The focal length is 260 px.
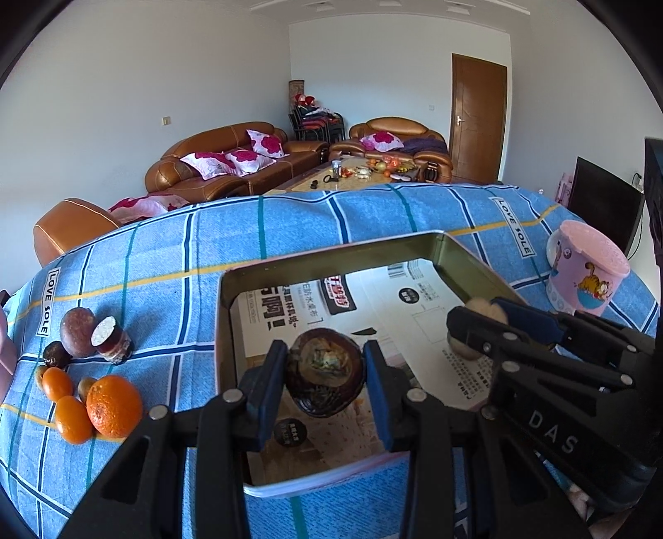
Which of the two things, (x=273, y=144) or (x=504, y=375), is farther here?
(x=273, y=144)

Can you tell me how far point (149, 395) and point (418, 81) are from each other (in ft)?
14.309

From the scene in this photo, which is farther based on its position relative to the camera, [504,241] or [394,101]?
[394,101]

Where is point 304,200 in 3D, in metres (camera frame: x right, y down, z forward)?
(-0.021, -0.090, 0.266)

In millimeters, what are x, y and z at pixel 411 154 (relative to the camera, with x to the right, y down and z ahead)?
(1087, -1613, 2742)

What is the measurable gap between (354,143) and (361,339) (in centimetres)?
332.3

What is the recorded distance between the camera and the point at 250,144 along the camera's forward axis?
250.3cm

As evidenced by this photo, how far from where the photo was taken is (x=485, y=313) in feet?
0.410

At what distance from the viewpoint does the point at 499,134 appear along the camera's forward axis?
2.741m

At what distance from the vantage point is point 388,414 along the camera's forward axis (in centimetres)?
7.0

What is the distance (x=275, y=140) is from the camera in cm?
268.1

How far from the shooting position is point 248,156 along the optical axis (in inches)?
84.70

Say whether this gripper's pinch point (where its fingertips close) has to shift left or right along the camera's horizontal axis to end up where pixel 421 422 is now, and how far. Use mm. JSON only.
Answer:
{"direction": "right", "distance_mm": 29}

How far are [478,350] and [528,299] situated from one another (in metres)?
0.178

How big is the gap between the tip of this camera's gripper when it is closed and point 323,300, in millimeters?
84

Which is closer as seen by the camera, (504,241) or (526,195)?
(504,241)

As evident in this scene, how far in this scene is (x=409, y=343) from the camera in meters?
0.178

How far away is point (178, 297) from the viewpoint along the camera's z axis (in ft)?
0.698

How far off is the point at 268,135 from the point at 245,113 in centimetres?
57.5

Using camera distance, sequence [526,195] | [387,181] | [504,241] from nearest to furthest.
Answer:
[504,241] < [526,195] < [387,181]

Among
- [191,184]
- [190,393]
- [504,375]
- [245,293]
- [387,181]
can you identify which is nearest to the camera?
[504,375]

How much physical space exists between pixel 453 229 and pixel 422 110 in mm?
4009

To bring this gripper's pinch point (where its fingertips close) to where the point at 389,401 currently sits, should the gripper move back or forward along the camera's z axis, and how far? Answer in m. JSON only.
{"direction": "back", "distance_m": 0.056}

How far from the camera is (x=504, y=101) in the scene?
7.768 ft

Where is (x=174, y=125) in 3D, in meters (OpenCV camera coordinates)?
(-1.521, -1.609, 1.872)

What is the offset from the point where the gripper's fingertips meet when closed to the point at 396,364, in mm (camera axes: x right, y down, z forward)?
(50, 21, 34)
